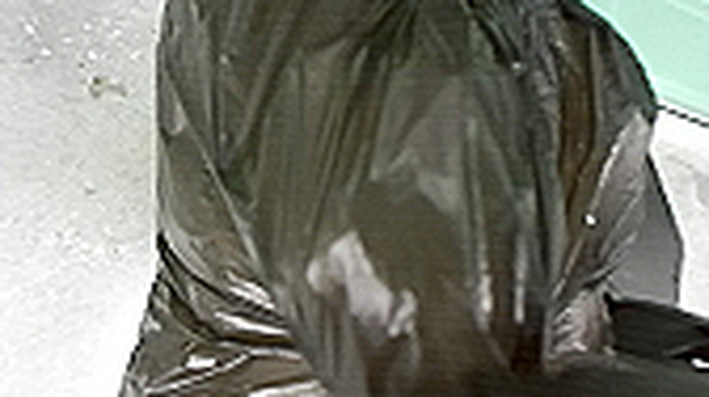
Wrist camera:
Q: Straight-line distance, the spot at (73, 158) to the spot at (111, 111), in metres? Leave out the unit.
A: 0.096
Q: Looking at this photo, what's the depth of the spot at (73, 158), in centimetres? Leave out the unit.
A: 61.6
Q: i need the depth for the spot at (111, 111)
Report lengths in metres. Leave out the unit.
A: 0.643
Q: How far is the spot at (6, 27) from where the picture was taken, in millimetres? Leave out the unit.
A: 619
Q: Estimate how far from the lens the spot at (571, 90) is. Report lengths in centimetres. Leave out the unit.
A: 13.7
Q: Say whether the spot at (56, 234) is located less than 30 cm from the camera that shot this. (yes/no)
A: no
